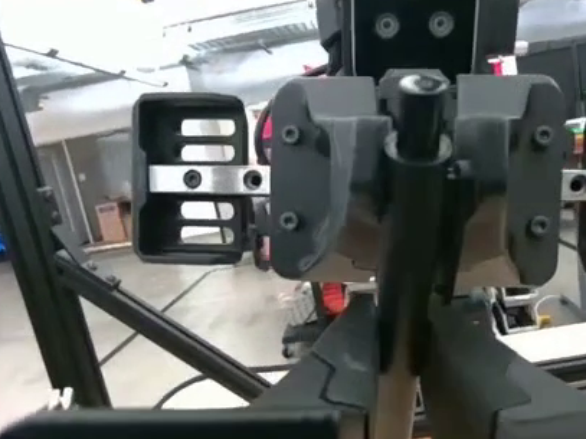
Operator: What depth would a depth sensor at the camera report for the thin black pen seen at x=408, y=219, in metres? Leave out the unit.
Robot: 0.08
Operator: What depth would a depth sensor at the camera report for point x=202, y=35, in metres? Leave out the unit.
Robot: 4.78
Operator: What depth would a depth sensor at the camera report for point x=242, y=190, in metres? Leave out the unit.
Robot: 0.16
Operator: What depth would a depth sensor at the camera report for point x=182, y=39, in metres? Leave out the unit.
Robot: 4.78
